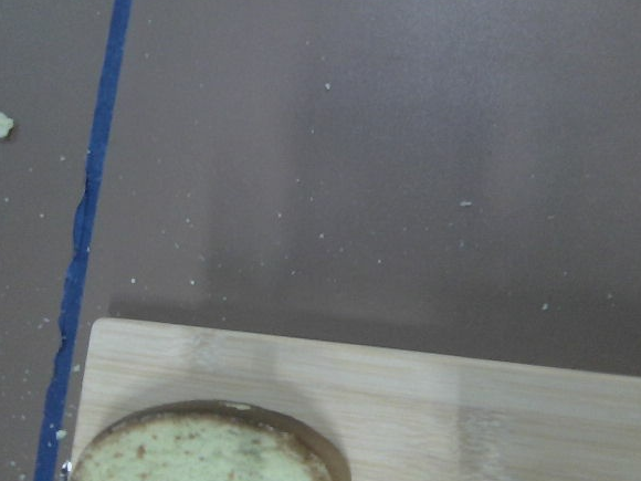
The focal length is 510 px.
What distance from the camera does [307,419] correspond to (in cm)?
19.6

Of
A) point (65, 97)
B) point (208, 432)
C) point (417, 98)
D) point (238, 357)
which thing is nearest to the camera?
point (208, 432)

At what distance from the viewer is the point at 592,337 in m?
0.199

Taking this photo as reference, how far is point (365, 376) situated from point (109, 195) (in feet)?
0.477

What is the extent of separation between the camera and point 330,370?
7.79 inches

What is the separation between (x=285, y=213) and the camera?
22.7 cm

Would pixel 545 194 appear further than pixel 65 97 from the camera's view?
No

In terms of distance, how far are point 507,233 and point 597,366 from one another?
2.40 inches

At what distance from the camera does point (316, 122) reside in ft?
0.756

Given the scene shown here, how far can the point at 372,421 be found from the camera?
0.193 meters

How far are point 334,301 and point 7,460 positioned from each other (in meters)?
0.167

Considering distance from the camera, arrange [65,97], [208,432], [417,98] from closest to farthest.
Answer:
[208,432] → [417,98] → [65,97]

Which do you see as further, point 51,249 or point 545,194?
point 51,249

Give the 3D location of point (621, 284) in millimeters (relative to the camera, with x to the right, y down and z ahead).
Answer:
(118, 17, 200)

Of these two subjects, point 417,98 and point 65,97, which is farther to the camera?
point 65,97

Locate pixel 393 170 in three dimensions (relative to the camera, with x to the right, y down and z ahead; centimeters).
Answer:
(3.2, -3.0, 22.1)

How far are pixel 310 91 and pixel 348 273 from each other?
0.085m

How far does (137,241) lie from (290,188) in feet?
0.247

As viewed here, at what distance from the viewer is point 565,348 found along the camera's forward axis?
200mm

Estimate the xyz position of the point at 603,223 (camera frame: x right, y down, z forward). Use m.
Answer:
(0.113, -0.007, 0.205)

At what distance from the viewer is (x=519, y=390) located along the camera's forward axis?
0.187m

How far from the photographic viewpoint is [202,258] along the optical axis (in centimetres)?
22.9

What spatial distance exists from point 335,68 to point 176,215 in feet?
0.324
